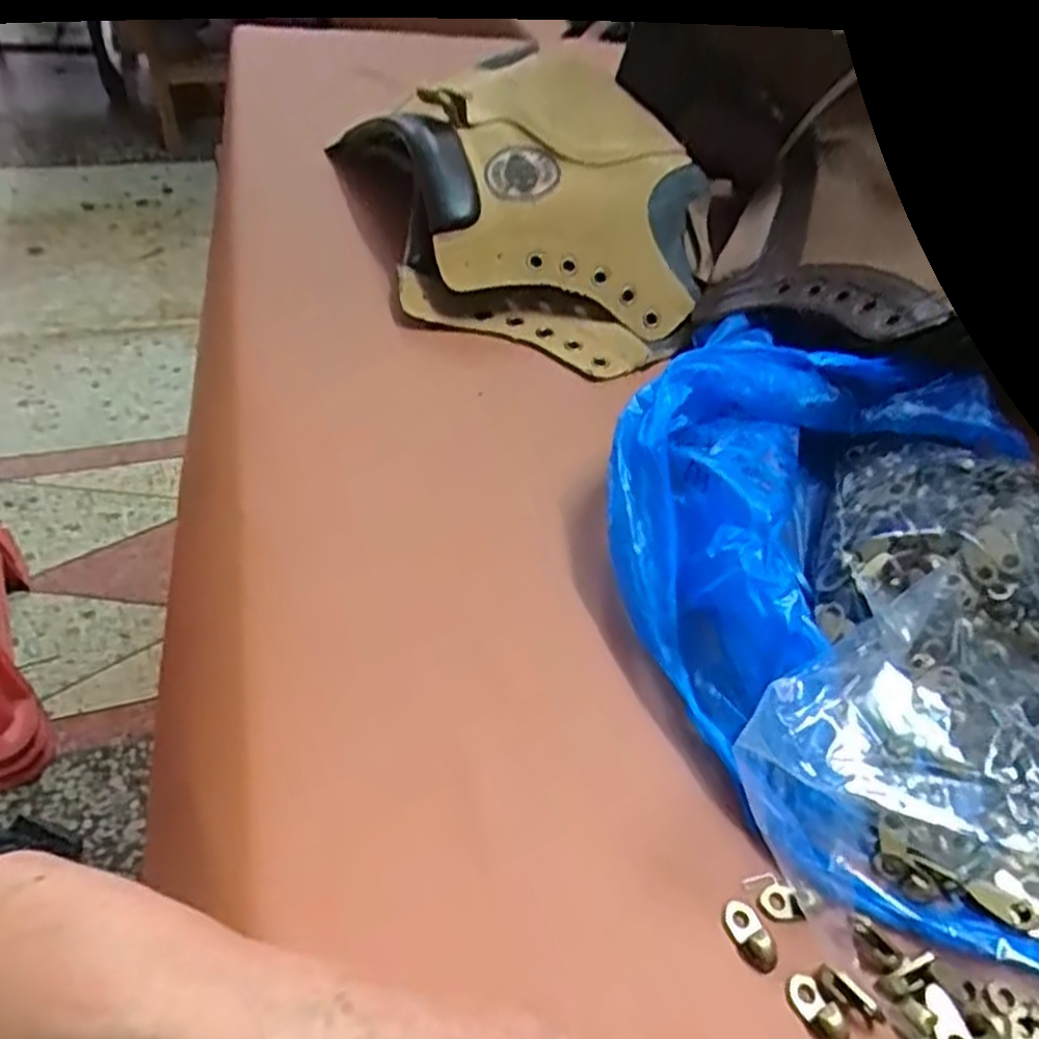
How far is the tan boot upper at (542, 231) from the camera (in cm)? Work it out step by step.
Opposite edges: (329, 154), (687, 154)
Real size: about 19.0 cm
Apparent size = 687 - 329 = 358 px
Focal length: about 830 px
Distance = focal length * real size / apparent size = 830 * 19.0 / 358 = 44.1 cm
